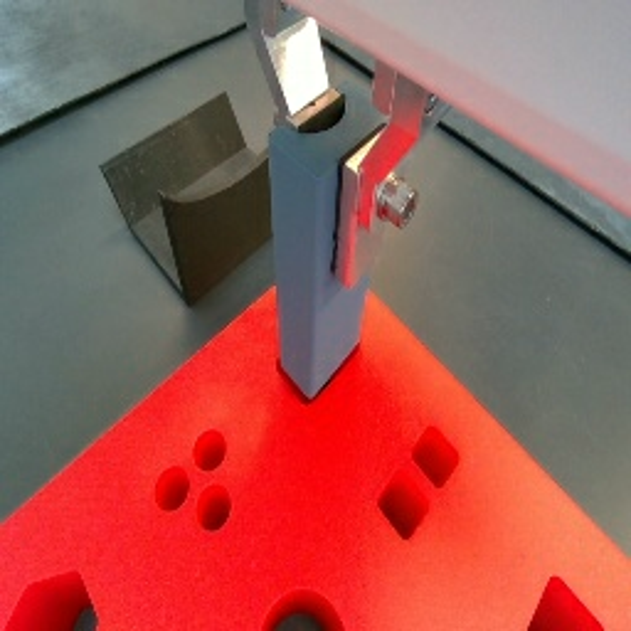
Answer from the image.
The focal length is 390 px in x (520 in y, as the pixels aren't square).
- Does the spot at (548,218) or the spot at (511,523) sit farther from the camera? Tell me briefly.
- The spot at (548,218).
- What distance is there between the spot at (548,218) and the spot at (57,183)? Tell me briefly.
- approx 430 millimeters
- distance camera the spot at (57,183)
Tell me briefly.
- Roughly 330 millimeters from the viewpoint.
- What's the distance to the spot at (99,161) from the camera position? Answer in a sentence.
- The camera is 346 millimeters from the spot at (99,161).
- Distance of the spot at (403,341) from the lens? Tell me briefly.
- Roughly 212 millimeters from the viewpoint.
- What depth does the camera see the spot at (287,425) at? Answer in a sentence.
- The spot at (287,425) sits about 186 millimeters away.
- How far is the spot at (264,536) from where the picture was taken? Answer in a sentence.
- It's roughly 162 millimeters from the lens.
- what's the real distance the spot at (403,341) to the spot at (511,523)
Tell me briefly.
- ~82 millimeters
